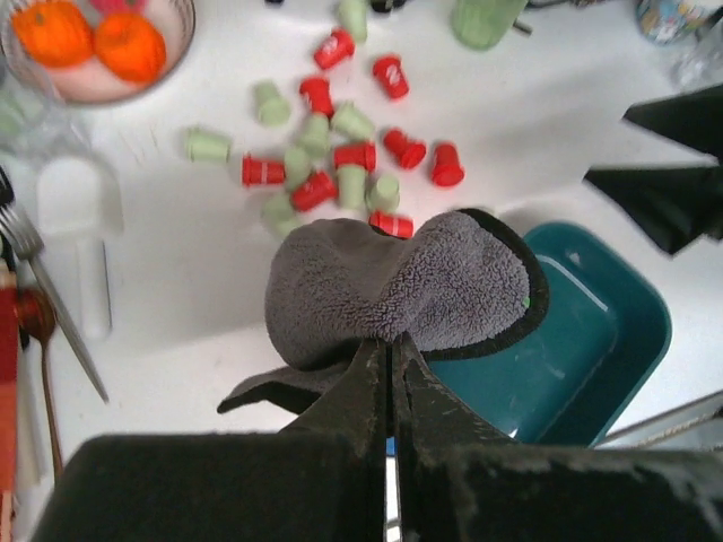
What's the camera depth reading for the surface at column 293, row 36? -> 0.535 meters.
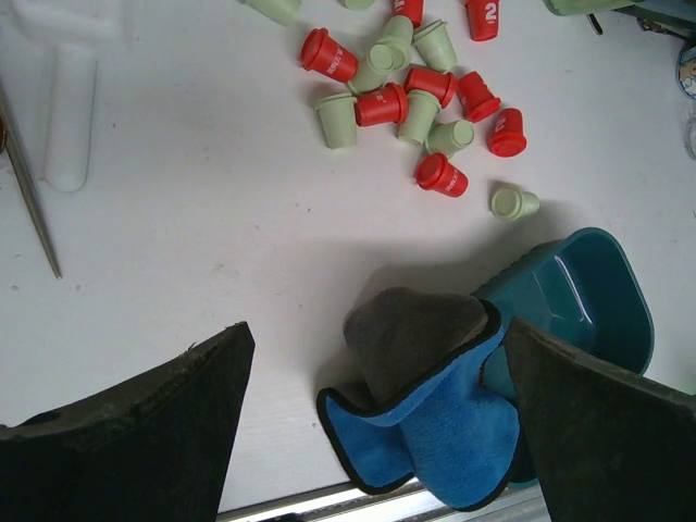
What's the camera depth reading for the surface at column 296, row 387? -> 0.360 meters.
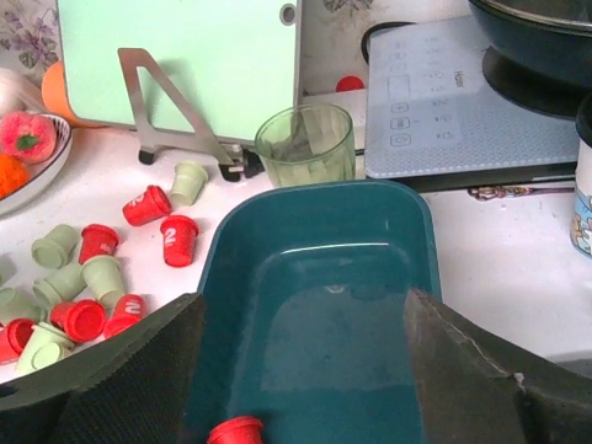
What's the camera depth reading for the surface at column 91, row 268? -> 0.438 meters.
